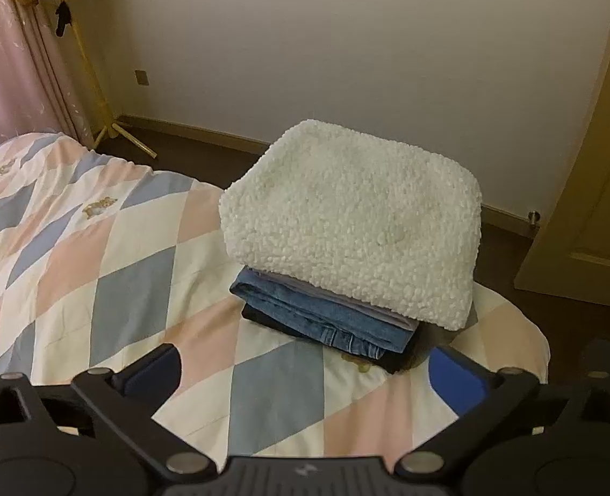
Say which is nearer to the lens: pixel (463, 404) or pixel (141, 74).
pixel (463, 404)

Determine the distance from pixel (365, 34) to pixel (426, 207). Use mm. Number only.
1013

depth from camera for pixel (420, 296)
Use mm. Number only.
362

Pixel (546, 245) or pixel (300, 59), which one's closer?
pixel (546, 245)

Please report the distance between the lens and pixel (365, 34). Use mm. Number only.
1187

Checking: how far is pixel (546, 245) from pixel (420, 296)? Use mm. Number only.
944

